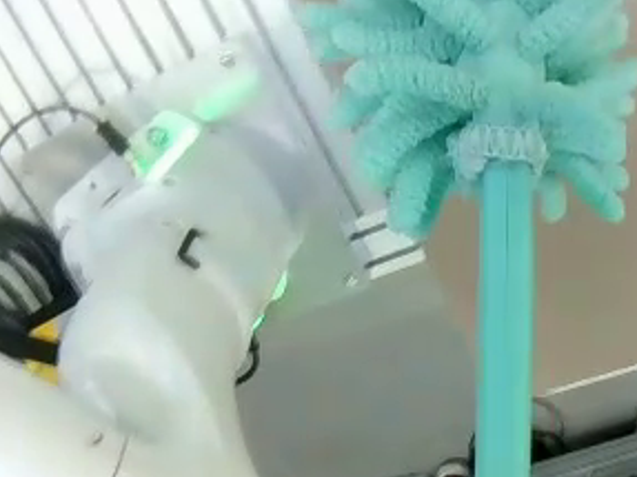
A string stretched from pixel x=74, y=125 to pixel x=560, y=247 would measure 14.2 in.
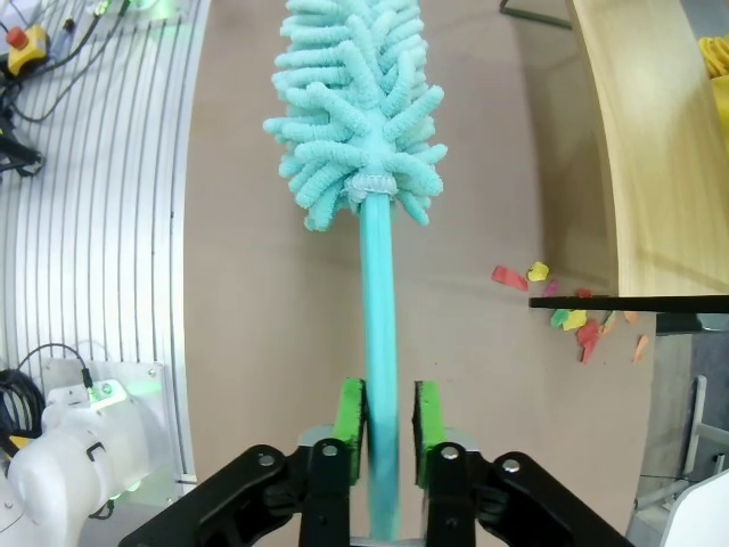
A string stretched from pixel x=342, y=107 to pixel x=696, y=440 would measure 64.6 in.
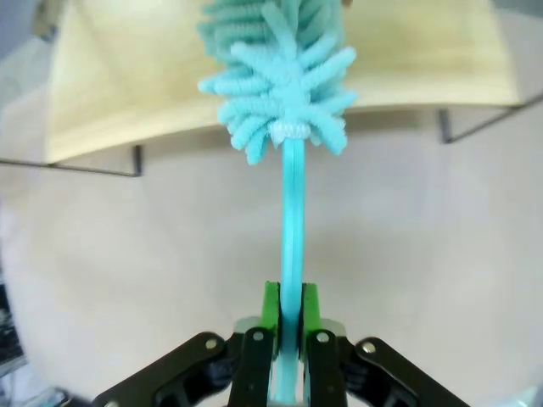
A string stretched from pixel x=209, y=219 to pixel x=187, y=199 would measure 1.6 in.
